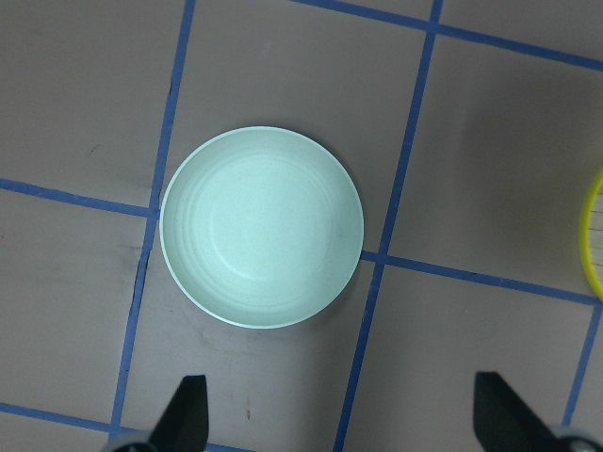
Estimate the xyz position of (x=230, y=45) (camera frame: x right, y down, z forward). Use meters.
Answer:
(-0.076, -0.181, 0.438)

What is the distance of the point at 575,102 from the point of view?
44.9 cm

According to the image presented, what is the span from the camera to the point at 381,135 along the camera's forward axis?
449 mm

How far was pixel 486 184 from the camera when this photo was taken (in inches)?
17.93

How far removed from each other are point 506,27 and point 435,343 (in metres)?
0.336

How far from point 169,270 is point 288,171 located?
16.3 centimetres

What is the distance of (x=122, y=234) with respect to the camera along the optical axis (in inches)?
17.90

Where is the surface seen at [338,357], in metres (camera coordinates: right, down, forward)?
(0.036, 0.143, 0.471)

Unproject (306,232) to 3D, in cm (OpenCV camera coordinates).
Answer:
(0.1, 0.7, 45.4)

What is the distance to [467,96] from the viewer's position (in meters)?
0.447

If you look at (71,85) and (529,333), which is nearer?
(71,85)

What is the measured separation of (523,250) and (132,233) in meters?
0.413

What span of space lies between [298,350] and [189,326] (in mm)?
119

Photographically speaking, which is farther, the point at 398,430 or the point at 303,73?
the point at 398,430

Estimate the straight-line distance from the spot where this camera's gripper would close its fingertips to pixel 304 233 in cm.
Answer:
29.8

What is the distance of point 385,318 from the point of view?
46.8 centimetres

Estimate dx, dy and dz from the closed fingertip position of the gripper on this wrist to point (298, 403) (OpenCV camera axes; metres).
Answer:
(-0.020, 0.136, 0.315)

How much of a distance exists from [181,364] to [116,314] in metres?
0.088

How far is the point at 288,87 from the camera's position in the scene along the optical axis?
0.443 m

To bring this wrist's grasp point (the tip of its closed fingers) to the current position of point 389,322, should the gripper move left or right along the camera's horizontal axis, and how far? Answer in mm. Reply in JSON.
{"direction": "right", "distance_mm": 78}

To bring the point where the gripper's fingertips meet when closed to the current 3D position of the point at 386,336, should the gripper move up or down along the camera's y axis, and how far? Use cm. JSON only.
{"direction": "down", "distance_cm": 6.2}

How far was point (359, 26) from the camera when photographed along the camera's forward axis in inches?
17.26

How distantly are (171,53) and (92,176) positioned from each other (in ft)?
0.491

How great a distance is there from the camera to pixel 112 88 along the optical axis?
441 millimetres
